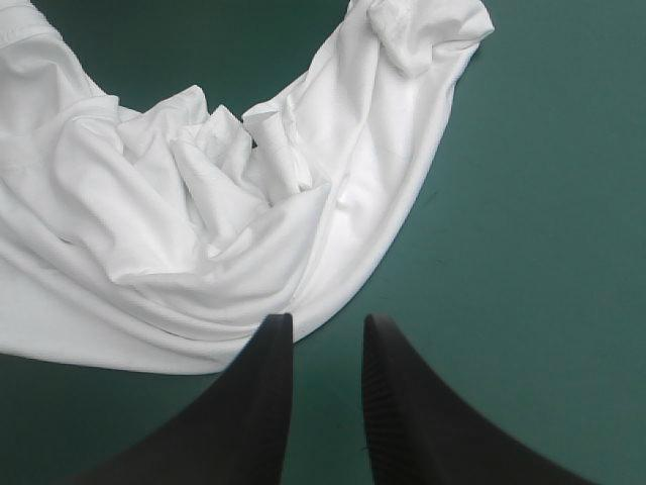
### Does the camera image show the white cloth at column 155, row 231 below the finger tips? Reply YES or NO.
NO

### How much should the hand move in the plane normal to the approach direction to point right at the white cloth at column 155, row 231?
left by 11.7 cm and down by 5.8 cm

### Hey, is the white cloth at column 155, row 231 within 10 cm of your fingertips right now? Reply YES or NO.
NO

